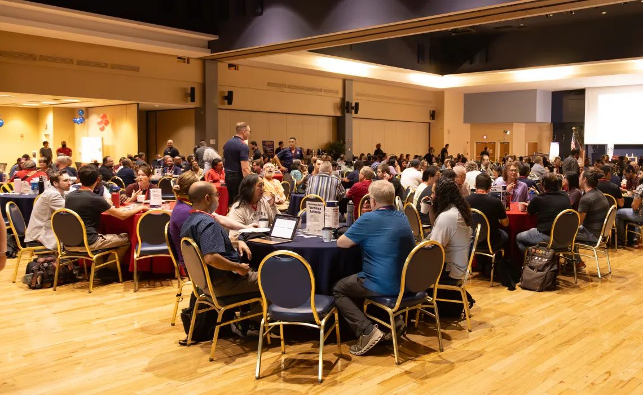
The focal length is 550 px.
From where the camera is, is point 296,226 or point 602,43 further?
point 602,43

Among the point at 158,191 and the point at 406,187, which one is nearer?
the point at 158,191

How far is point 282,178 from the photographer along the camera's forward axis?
11242 mm

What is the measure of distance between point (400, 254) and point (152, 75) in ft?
39.5

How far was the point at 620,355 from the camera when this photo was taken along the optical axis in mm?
4109

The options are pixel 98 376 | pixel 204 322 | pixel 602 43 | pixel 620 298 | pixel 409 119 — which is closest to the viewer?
pixel 98 376

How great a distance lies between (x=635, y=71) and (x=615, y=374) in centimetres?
1619

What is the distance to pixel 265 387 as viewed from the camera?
140 inches

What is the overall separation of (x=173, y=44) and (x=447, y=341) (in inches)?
435

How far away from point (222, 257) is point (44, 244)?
3302 millimetres

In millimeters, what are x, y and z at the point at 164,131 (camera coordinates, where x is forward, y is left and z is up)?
(16688, 4734, 2013)

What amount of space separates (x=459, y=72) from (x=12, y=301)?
58.3 ft

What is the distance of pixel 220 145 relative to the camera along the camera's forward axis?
51.8 ft

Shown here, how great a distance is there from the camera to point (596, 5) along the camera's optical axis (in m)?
8.86

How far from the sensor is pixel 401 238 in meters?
3.91

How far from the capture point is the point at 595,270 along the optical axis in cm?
688

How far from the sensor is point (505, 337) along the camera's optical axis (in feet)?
14.8

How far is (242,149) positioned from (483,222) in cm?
384

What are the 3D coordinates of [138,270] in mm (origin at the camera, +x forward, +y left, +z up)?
(6188, 2052, -816)

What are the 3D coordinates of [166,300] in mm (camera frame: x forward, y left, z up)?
(5520, 1549, -1032)

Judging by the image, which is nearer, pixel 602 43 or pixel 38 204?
pixel 38 204

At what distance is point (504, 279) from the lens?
6.08 m

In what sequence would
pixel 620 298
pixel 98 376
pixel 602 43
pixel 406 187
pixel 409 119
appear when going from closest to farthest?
pixel 98 376 → pixel 620 298 → pixel 406 187 → pixel 602 43 → pixel 409 119
